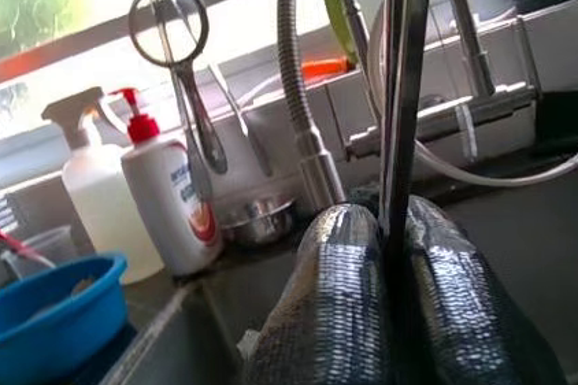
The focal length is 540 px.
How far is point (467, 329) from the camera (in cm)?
6.1
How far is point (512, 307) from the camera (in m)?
0.07
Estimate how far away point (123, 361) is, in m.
0.40
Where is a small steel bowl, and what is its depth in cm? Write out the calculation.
Pixel: (260, 222)
Opposite edges: (225, 234), (291, 212)
Span in pixels = √((291 − 225)² + (234 − 212)²) = 70 px
Physical span ≈ 7.5 cm
Depth = focal length × physical span ÷ span in pixels = 540 × 7.5 ÷ 70 = 57.9 cm
